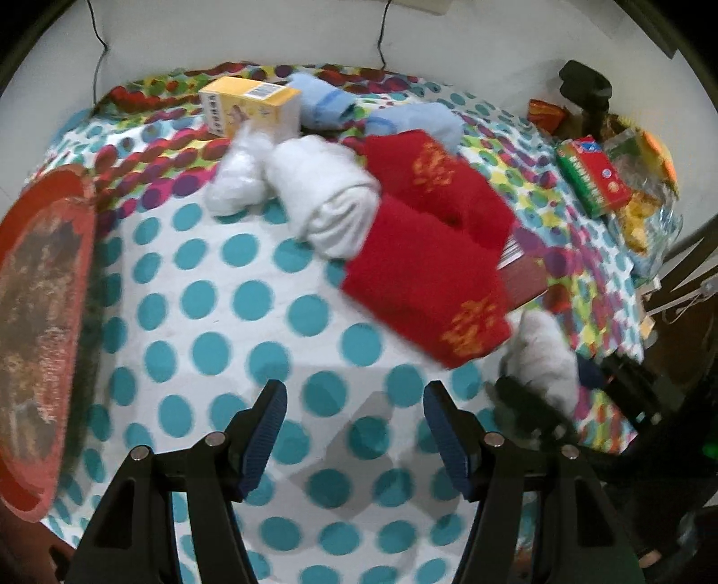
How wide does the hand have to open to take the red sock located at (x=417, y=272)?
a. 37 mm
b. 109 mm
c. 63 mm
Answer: c. 63 mm
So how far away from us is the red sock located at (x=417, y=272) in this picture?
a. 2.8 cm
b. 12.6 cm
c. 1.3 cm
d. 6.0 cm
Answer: b. 12.6 cm
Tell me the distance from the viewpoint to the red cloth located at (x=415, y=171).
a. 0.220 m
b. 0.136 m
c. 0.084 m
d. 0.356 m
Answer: b. 0.136 m
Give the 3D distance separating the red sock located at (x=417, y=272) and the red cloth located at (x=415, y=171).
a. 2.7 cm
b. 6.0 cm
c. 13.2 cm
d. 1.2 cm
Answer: b. 6.0 cm
